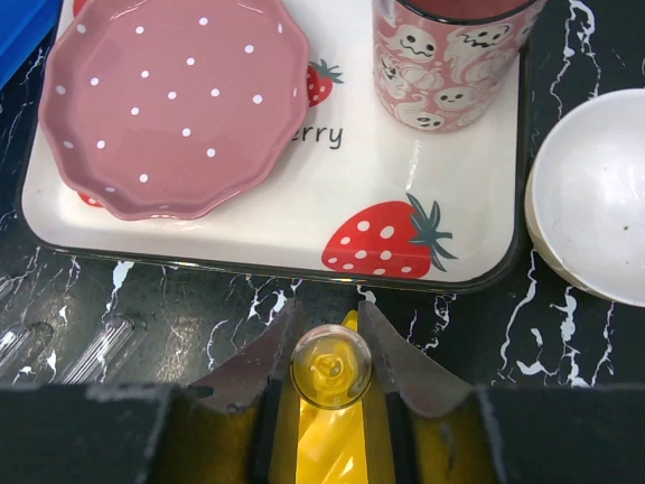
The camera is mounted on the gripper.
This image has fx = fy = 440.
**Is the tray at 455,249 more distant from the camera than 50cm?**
Nope.

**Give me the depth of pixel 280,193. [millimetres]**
It's roughly 310mm from the lens.

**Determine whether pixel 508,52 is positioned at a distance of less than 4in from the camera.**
Nope.

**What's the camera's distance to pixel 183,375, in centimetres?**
About 29.9cm.

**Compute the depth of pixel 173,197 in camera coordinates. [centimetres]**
Depth: 30.9cm.

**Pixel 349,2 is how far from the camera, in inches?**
The camera is 13.1in from pixel 349,2.

